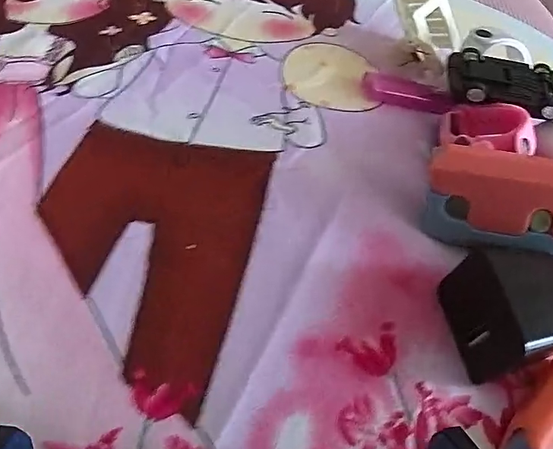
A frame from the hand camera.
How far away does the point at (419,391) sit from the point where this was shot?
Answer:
about 144 millimeters
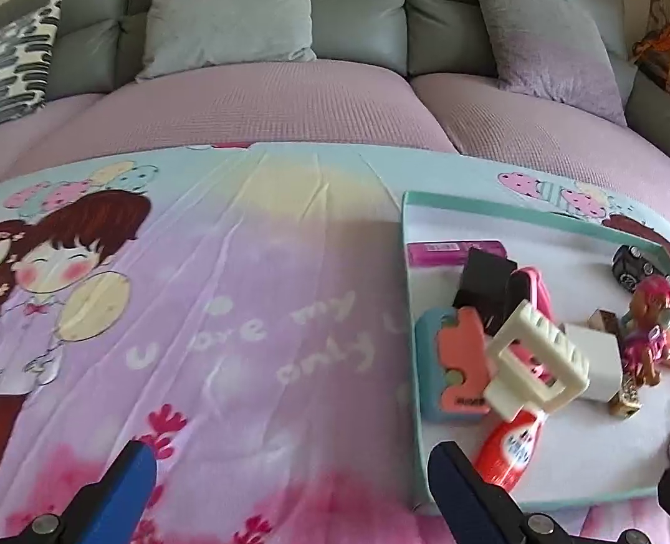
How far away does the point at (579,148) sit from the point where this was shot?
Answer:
about 528 millimeters
